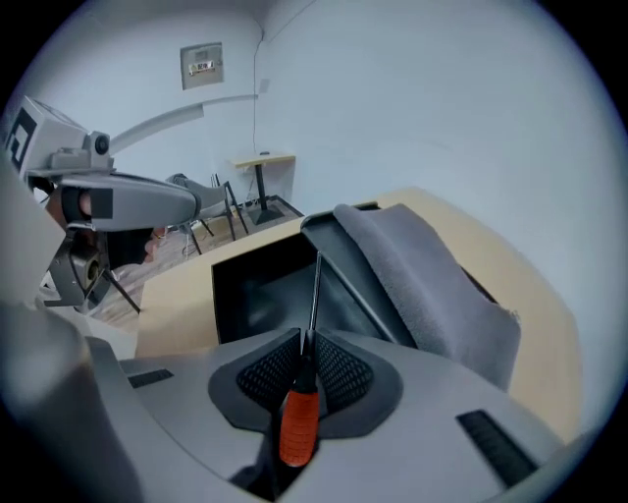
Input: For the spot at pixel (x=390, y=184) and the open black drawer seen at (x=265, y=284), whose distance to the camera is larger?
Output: the spot at pixel (x=390, y=184)
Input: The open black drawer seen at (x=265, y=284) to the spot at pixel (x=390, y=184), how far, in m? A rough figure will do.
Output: 0.82m
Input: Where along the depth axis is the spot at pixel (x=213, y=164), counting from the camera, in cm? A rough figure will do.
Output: 149cm
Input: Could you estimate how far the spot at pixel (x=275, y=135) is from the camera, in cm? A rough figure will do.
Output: 139cm
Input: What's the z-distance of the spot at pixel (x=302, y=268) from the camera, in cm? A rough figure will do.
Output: 22cm
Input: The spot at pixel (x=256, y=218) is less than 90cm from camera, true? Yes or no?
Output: no
